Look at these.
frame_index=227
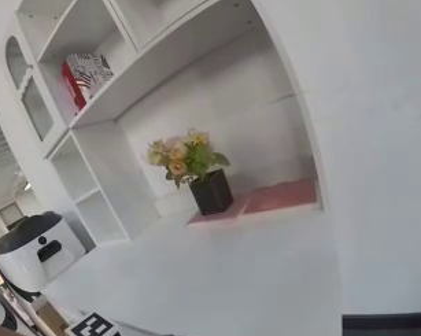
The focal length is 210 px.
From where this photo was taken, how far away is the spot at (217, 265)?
15.6 inches

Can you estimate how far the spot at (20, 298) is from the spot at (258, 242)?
56.8 inches

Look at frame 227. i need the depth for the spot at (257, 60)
25.5 inches

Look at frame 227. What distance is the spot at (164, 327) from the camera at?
10.3 inches

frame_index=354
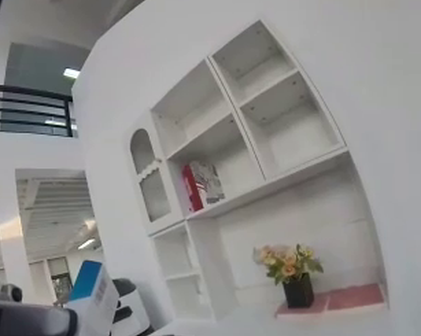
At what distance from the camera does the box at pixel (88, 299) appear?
4.7 inches

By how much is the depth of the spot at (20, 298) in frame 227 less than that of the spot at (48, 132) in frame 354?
57.4 inches

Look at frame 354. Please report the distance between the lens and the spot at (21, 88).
82.1 inches

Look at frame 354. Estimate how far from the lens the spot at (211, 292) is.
32.4 inches

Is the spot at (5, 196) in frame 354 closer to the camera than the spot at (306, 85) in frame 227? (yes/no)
No

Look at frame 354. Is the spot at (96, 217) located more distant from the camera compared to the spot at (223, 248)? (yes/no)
Yes

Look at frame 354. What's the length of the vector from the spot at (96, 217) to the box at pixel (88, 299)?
83.5 inches

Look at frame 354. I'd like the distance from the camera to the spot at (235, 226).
41.2 inches

